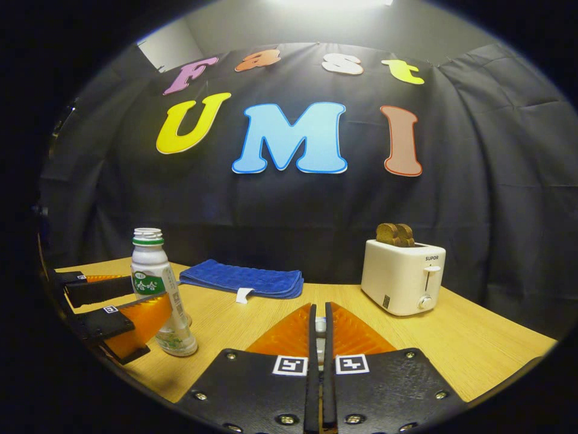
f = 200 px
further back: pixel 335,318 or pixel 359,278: pixel 359,278
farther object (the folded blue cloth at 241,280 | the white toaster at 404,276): the folded blue cloth
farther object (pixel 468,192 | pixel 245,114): pixel 245,114
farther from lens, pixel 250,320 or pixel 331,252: pixel 331,252
